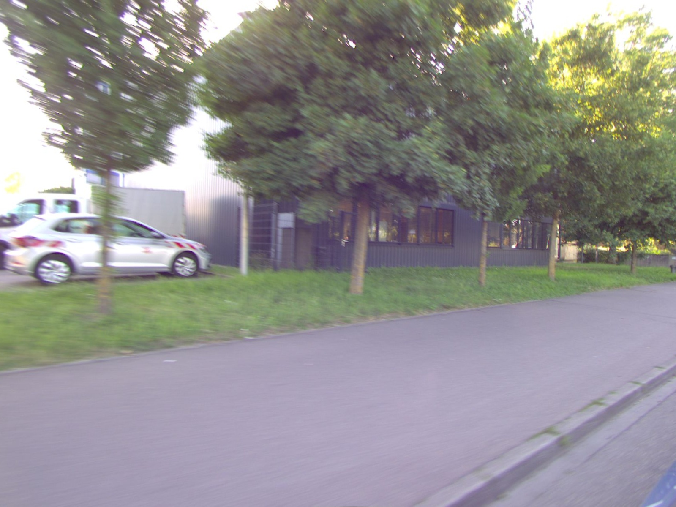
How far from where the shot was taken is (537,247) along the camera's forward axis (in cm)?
2459

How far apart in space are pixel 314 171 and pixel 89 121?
9.46ft

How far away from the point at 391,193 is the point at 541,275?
10.5 m

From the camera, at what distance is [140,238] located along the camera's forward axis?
9513mm

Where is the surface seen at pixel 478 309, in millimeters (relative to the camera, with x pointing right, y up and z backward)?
(3018, -1146, -8873)

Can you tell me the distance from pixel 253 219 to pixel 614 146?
35.3 feet

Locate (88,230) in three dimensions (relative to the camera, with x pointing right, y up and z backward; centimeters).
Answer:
(-574, 51, -989)

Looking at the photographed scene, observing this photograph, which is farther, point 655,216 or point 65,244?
point 655,216

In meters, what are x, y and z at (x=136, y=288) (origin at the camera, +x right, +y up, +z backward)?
(-3.66, -0.61, -7.81)

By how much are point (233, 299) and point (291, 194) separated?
82.0 inches

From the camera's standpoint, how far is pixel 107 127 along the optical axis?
206 inches

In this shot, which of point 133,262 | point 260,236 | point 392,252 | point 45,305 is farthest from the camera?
point 392,252

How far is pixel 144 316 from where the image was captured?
5.85 m

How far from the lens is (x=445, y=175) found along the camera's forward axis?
6.23 meters

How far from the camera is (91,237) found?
351 inches

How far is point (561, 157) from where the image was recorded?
10.7m

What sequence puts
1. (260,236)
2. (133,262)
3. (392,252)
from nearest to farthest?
(133,262)
(260,236)
(392,252)

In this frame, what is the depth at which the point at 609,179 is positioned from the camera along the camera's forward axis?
12.5 metres

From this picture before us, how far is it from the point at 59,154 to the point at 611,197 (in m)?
15.5

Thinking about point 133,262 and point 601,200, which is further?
point 601,200

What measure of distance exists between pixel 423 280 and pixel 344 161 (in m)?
6.52

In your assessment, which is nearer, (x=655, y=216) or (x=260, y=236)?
(x=260, y=236)

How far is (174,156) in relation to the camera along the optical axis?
5.96 meters
